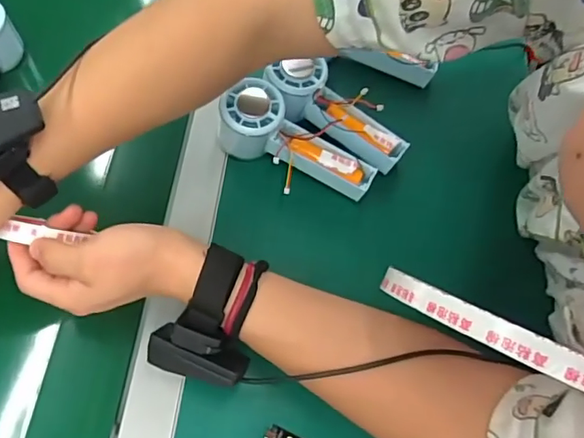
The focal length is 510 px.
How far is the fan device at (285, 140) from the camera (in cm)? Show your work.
Endpoints: (219, 116), (376, 171)
Actual size ≈ 15.0 cm
Size in the image = √((376 − 219)² + (171 − 116)²) = 166 px
Distance from the camera = focal length × actual size ÷ size in the image = 510 × 15.0 ÷ 166 = 46.1 cm
